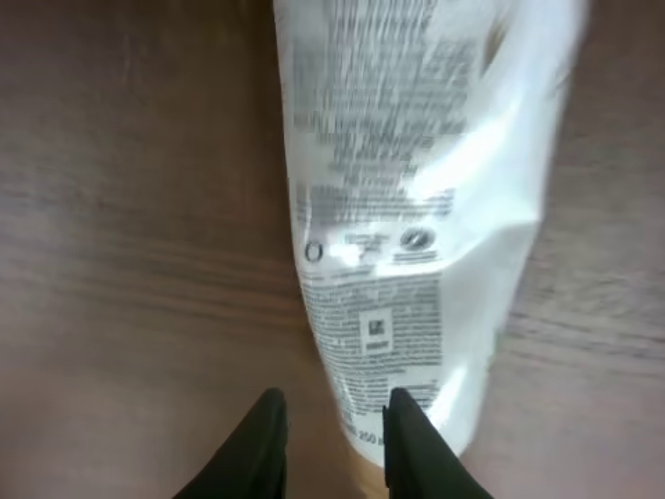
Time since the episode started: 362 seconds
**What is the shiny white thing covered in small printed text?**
A plastic package or wrapper

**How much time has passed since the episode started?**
362 seconds

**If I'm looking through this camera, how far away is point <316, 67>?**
approximately 9.5 cm

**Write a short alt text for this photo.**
A gripper reaches toward a white printed package lying on a brown wooden surface.

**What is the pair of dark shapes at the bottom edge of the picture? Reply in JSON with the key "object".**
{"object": "gripper fingers"}

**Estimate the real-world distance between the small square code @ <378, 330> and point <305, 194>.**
approximately 4.4 cm

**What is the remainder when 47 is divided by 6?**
The remainder is 5.

